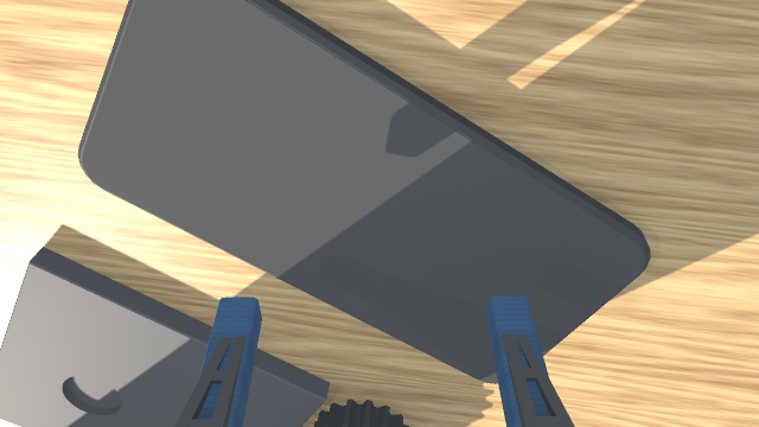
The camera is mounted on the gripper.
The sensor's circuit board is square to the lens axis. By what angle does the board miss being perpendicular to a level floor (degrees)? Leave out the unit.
56
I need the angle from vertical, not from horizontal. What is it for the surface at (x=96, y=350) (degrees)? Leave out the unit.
90
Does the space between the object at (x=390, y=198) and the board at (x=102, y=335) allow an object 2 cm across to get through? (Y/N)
Y
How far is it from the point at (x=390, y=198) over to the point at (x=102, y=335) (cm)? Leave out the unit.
11
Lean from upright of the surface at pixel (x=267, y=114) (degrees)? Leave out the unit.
90
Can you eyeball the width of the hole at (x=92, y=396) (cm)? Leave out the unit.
2
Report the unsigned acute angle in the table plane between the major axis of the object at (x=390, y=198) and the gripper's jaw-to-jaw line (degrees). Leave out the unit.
31
